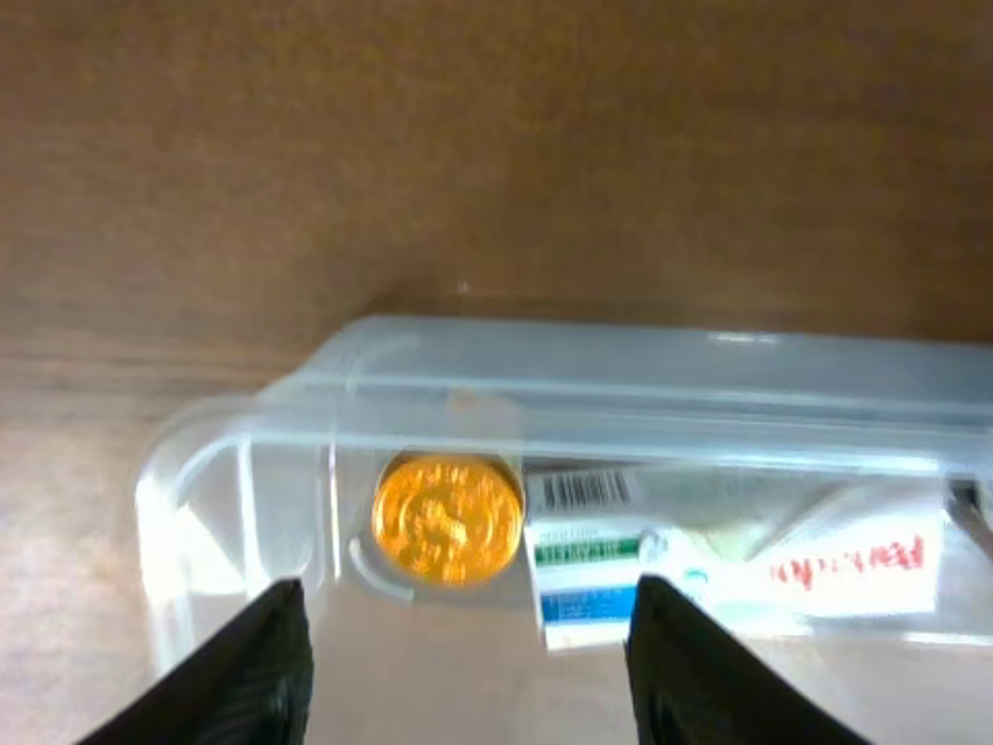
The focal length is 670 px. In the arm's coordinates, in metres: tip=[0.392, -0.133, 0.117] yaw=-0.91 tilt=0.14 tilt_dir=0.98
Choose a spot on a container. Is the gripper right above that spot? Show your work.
Container: at (559, 396)
Going straight down, the gripper lands at: (491, 354)
Error right in the picture: about 0.022 m
Error up in the picture: about -0.014 m
Picture right, in the arm's axes = (cos(yaw), sin(yaw)) = (cos(-0.91), sin(-0.91)) = (0.614, -0.790)
Picture up, in the arm's axes = (-sin(yaw), cos(yaw)) = (0.790, 0.614)
Move = error right * picture right + error up * picture up = 0.022 * (0.614, -0.790) + (-0.014) * (0.790, 0.614) = (0.002, -0.026) m
Goal = tip + move = (0.392, -0.133) + (0.002, -0.026) = (0.394, -0.159) m
Length of the move = sqrt(0.002^2 + (-0.026)^2) = 0.026 m
Lined up (within 0.02 m)? 0.026 >= 0.02, so no
